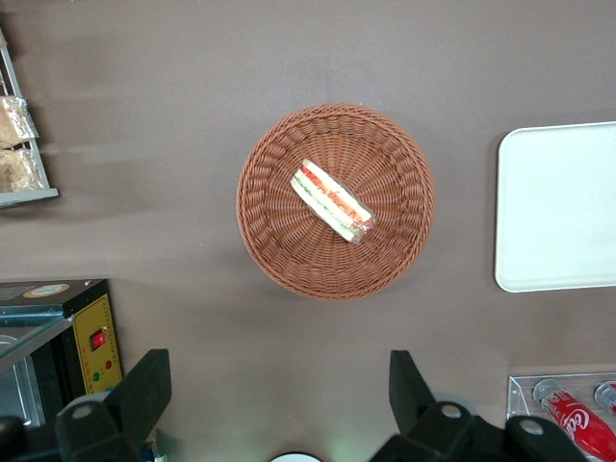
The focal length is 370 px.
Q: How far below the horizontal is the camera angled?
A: 79 degrees.
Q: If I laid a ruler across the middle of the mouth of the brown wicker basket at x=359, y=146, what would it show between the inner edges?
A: 27.2 centimeters.
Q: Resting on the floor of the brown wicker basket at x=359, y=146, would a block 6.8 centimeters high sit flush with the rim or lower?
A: No.
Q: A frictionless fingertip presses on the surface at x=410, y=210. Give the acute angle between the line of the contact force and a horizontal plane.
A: 31 degrees.
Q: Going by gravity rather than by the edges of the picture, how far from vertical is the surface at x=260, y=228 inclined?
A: 33 degrees.
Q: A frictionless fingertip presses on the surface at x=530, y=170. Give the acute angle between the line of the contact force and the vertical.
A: 1 degree.
